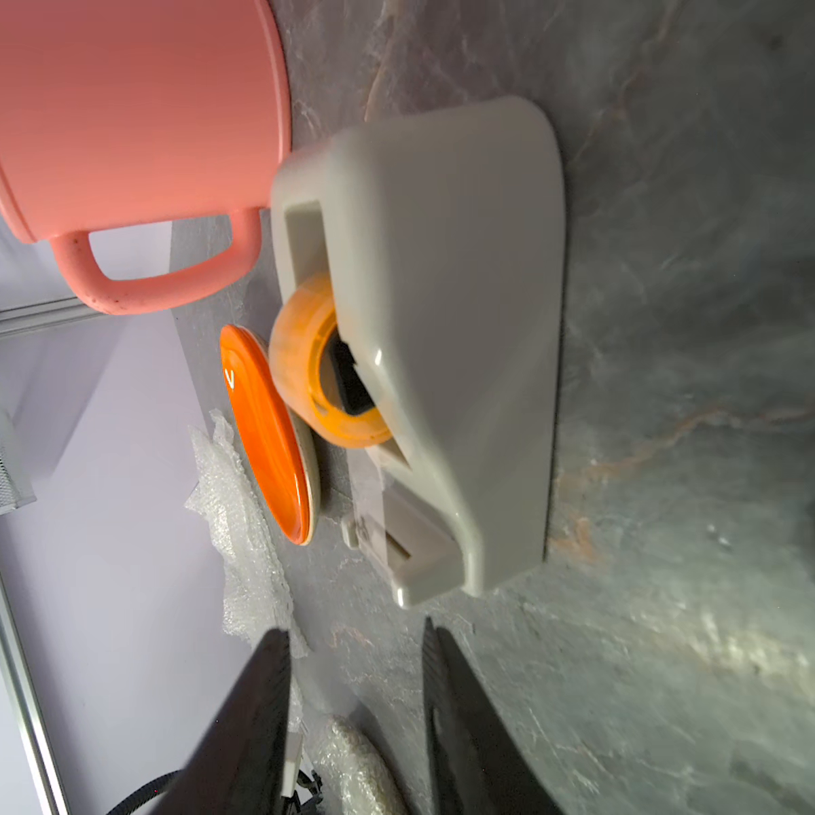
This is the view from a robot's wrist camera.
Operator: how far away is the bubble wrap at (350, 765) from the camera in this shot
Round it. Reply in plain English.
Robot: It's roughly 14 in from the lens.
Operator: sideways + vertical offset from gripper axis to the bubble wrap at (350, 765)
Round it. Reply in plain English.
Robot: The move is 0 in to the right and 12 in down.
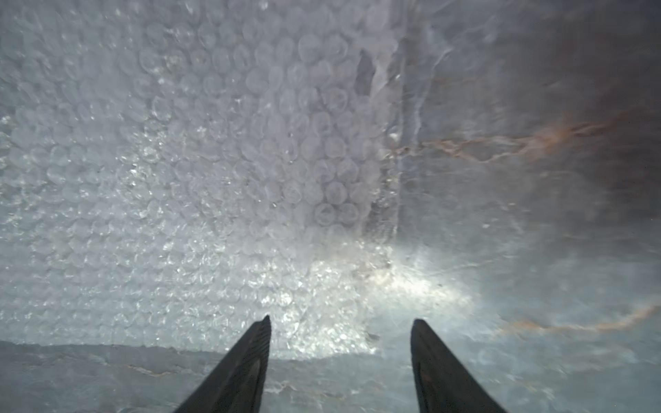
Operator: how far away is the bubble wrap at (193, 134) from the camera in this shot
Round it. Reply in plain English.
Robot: It's roughly 5 in from the lens.
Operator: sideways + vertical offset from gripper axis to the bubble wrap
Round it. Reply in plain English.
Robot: The move is 3 in to the left and 3 in up.
